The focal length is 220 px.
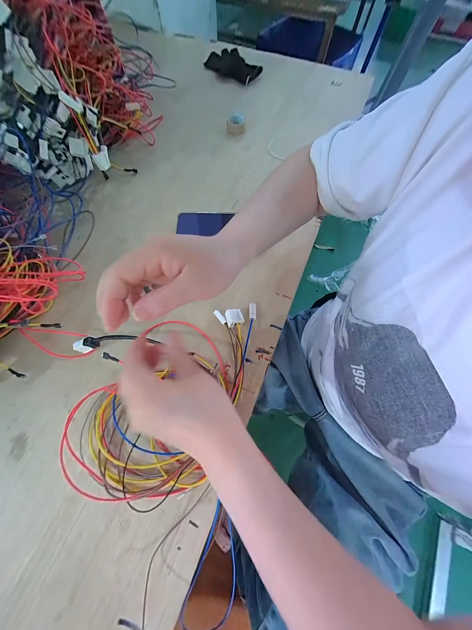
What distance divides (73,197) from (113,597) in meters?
0.590

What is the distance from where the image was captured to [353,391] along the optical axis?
251 mm

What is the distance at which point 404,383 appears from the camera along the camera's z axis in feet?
0.688

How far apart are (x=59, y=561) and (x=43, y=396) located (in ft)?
0.610

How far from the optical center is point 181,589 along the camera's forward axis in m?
0.232

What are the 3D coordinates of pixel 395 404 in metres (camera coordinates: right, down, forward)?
(0.156, 0.088, 0.211)

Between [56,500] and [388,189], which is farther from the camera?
[56,500]

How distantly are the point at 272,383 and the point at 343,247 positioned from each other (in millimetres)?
1059

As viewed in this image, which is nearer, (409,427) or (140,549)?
(409,427)

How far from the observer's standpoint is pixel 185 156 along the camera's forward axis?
44.7 centimetres

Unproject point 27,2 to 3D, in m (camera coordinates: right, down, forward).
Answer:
(-0.298, -0.447, 0.309)

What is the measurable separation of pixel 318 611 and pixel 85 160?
649 mm

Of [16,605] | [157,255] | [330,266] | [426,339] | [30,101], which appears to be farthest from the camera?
[330,266]

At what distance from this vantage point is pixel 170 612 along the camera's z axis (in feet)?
0.741

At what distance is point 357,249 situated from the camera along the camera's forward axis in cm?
119.3

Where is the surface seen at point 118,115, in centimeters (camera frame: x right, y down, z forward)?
(-24.3, -41.4, 44.7)

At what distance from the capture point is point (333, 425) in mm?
366

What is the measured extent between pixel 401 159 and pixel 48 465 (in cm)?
51.1

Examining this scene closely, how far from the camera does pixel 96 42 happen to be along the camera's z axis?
0.377m

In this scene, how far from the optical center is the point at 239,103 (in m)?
0.600

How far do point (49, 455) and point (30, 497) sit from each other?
4.4 centimetres

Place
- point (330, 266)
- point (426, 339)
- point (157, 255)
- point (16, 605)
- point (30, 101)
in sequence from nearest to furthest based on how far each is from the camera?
point (157, 255) → point (426, 339) → point (16, 605) → point (30, 101) → point (330, 266)

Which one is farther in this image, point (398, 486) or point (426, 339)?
point (398, 486)
